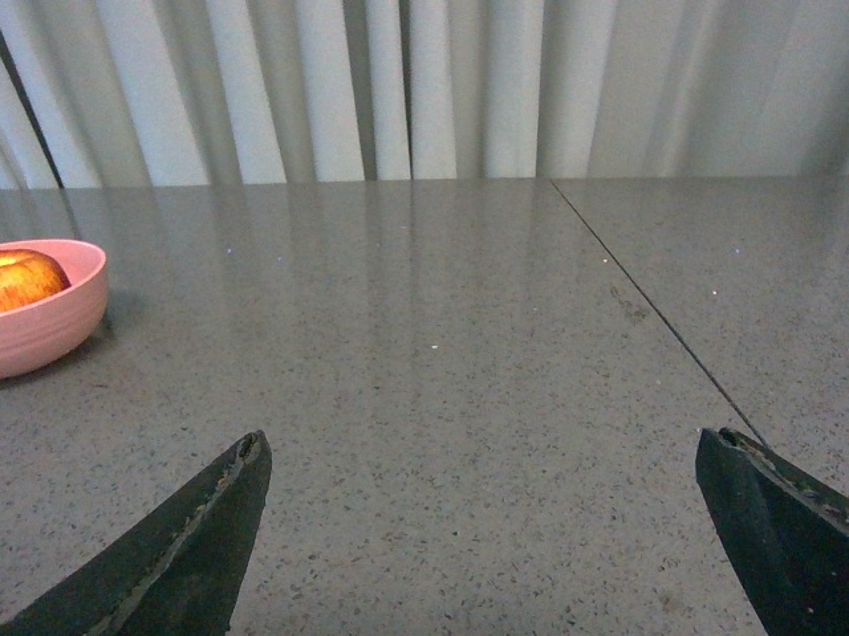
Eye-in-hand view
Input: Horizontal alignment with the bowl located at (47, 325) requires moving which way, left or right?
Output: Left.
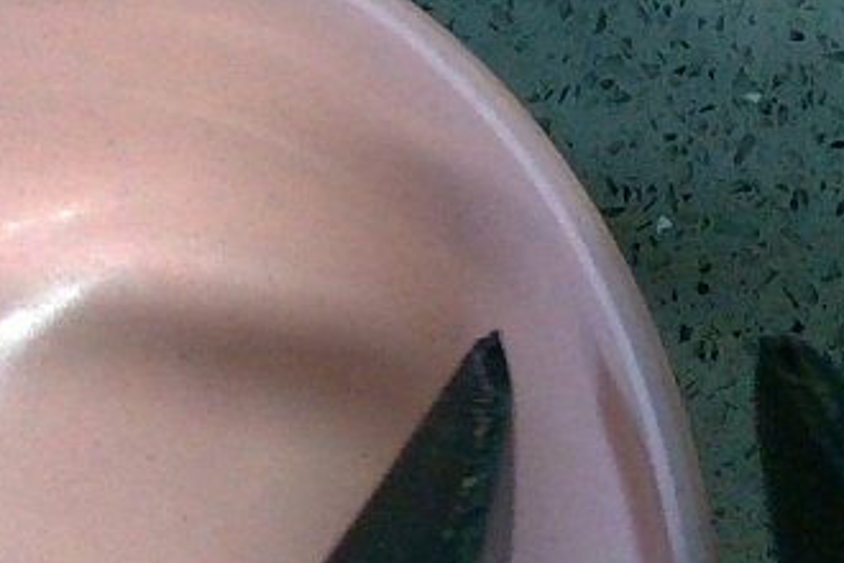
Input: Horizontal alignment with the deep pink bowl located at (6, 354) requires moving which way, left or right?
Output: Left.
